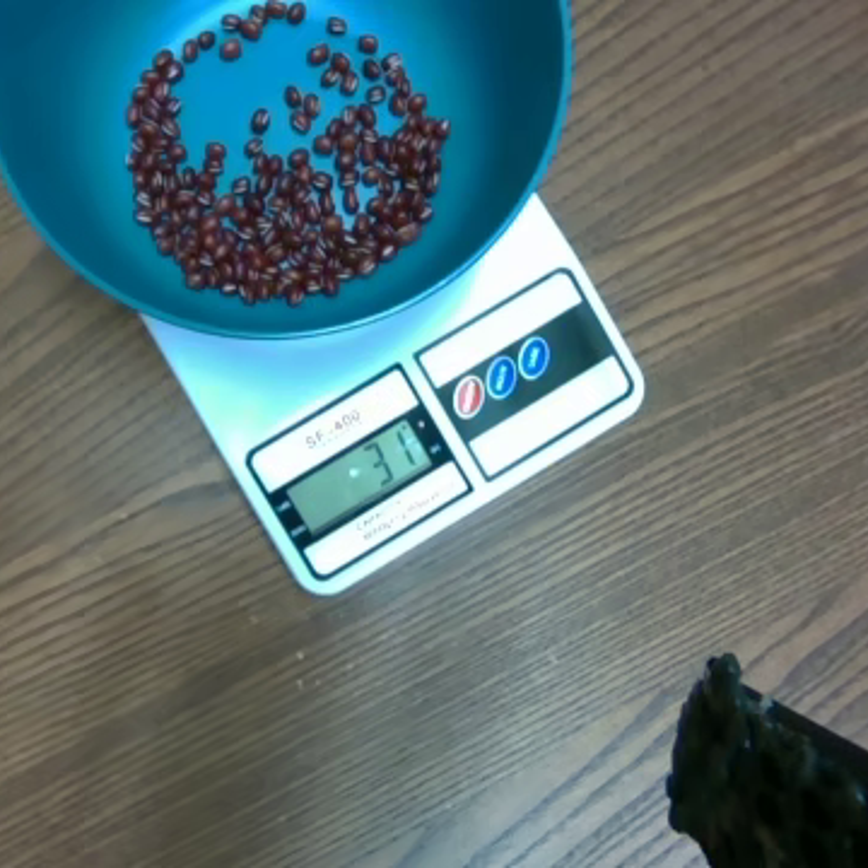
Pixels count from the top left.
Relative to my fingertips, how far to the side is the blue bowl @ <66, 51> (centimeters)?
left by 8.1
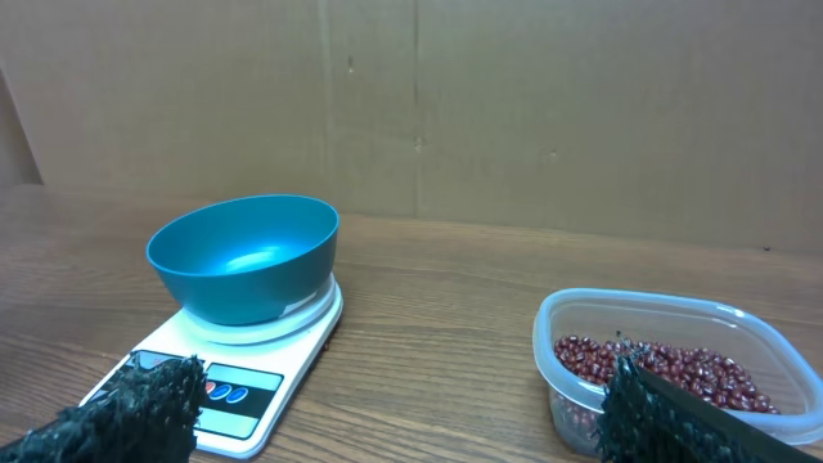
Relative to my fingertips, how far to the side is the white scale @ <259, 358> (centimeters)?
left by 12.4
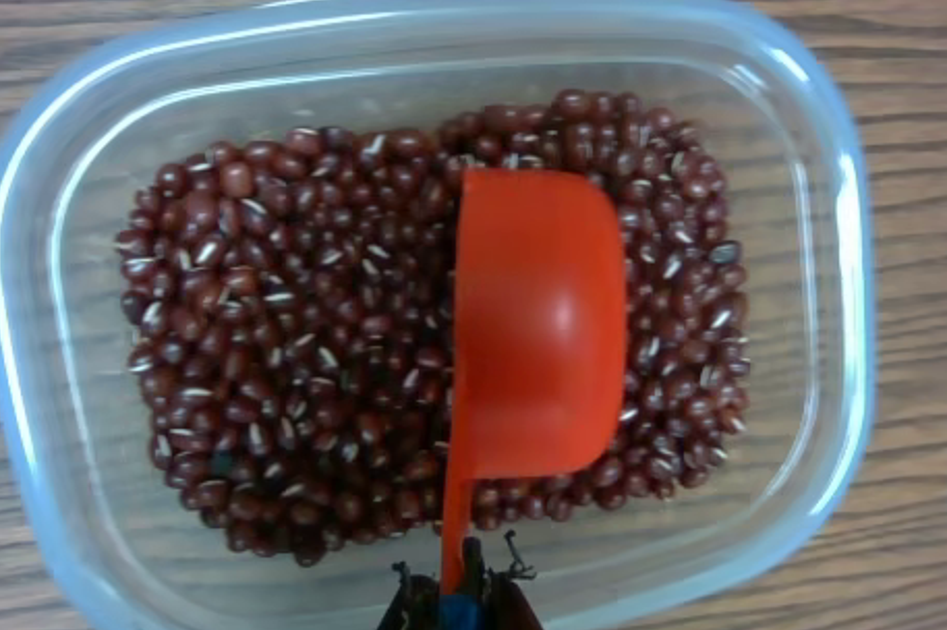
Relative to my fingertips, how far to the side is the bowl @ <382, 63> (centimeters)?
left by 2.7
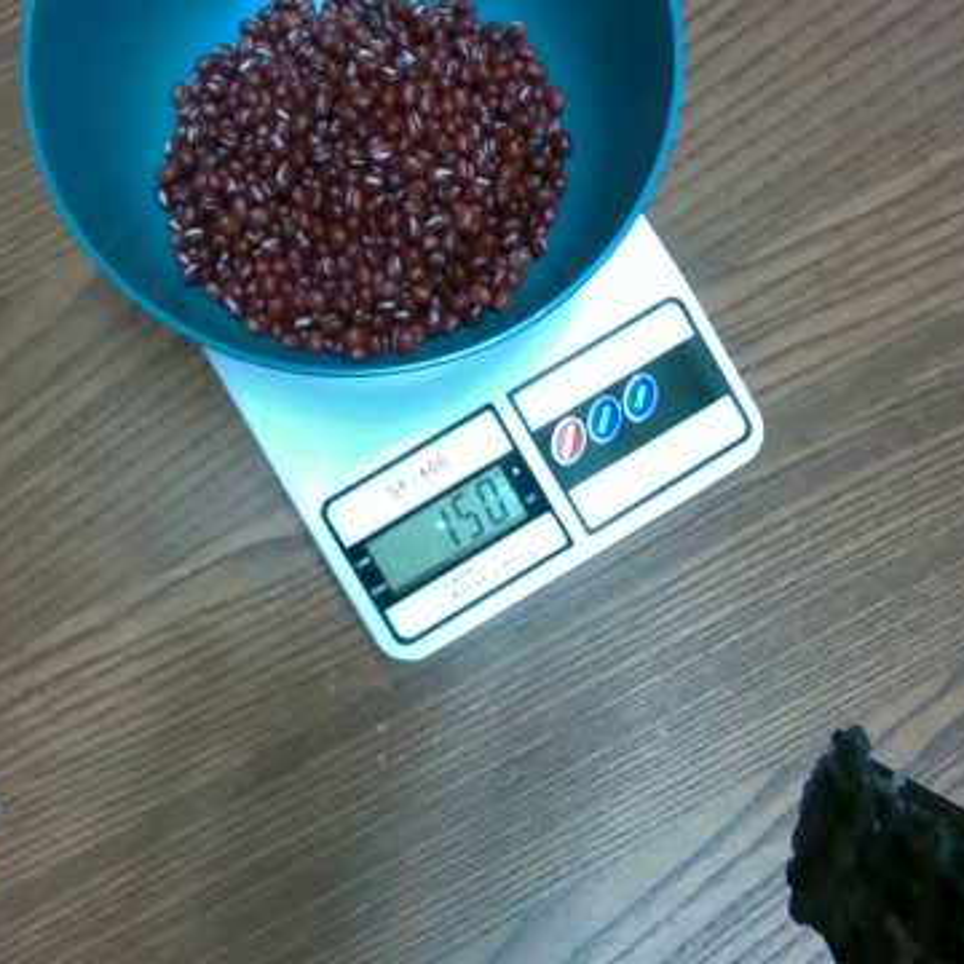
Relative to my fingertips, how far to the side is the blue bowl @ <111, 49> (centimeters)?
left by 8.3
